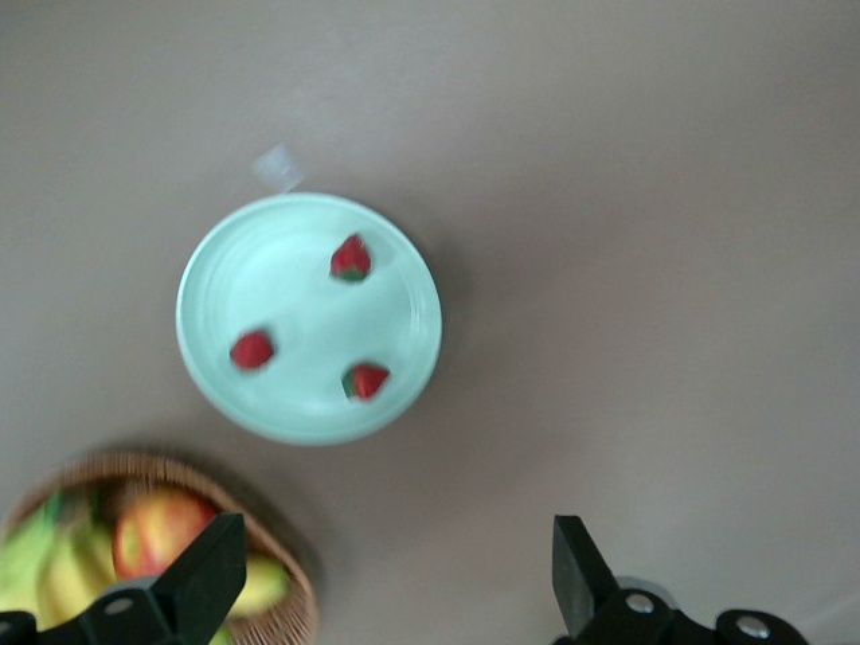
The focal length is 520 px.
If you wanted to hide one of these under the other, which would go on top, the red strawberry at pixel (351, 261) or the plate at pixel (255, 274)? -> The plate.
If one were laid flat on top of the other, which could completely hide the other from above, the plate at pixel (255, 274) or the red strawberry at pixel (351, 261)? -> The plate.
Would the plate at pixel (255, 274) be on the right or left hand side of a person facing the camera head-on? -> Right.
